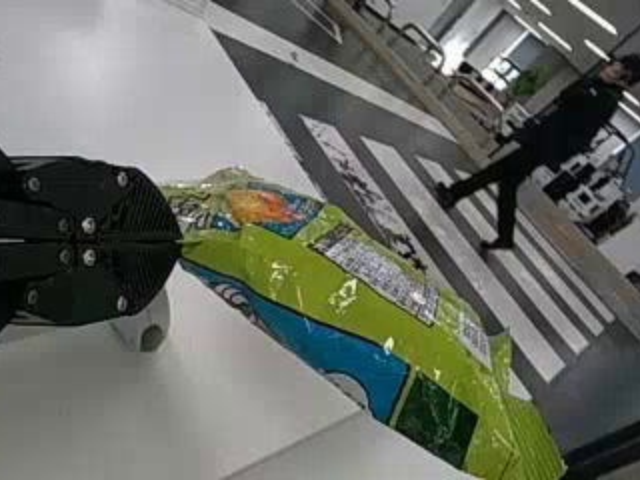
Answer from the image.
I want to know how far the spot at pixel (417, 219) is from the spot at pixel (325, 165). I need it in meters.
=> roughly 0.8m
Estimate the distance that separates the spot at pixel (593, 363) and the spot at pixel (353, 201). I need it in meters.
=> roughly 2.5m
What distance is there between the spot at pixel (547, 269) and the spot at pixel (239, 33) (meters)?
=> roughly 3.8m
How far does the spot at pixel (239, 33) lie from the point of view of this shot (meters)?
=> roughly 3.4m
